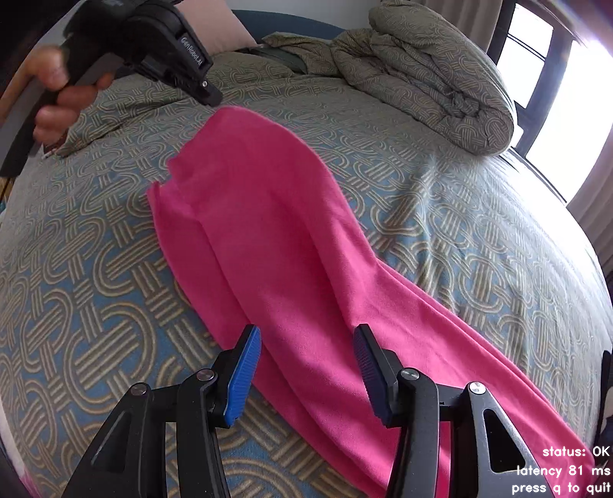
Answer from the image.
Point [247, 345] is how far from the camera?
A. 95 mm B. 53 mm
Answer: A
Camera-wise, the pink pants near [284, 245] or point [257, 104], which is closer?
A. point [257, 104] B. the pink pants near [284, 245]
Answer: B
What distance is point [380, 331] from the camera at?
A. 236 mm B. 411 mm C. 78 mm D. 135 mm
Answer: D
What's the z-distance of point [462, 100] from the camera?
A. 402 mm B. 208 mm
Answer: A
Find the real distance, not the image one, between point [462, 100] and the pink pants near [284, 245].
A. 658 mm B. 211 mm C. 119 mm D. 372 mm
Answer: A
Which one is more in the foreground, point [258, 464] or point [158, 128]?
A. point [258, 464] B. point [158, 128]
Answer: A
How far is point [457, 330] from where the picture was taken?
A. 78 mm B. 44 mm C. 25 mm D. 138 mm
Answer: D
